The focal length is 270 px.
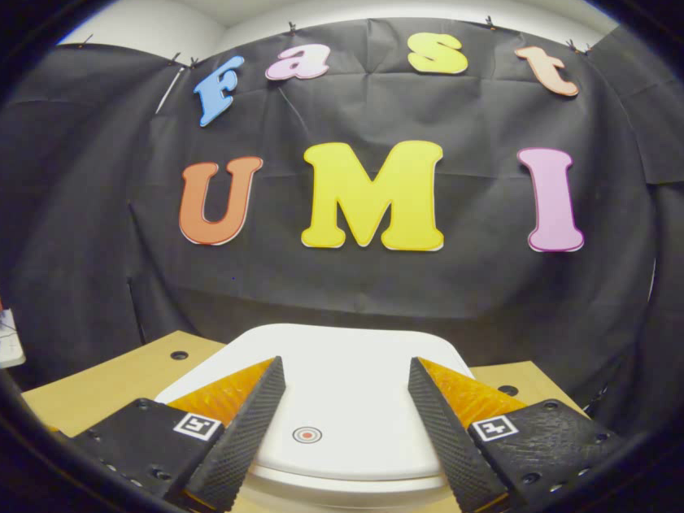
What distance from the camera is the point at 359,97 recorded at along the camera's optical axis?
60.4 centimetres

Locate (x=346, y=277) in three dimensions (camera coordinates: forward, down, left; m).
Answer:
(0.629, 0.059, -0.010)

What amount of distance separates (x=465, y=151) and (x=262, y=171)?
546 millimetres

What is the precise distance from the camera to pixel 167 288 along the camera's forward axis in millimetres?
762

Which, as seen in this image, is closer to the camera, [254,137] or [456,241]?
[456,241]

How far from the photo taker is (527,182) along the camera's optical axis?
484 millimetres

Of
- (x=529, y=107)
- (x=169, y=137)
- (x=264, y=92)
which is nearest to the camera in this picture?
(x=529, y=107)

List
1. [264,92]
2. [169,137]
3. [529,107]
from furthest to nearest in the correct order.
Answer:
1. [169,137]
2. [264,92]
3. [529,107]

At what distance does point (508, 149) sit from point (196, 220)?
0.925 metres

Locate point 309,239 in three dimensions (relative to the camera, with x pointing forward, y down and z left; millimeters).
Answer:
(650, -49, 82)

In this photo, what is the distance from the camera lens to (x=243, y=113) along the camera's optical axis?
0.688 meters

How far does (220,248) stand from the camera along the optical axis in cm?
70.4

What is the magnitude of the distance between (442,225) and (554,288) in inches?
13.88

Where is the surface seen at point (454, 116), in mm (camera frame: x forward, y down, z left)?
(539, -417, -291)

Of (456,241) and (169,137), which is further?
(169,137)

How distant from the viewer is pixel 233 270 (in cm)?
69.6

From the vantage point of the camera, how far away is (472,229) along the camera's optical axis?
53.6 cm

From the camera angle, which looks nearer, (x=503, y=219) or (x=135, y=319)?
(x=503, y=219)

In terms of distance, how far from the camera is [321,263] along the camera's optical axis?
2.111ft

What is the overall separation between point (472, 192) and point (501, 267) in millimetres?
212

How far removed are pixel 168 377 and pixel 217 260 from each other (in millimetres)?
411

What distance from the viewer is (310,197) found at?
644mm

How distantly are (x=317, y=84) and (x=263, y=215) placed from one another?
0.495 meters
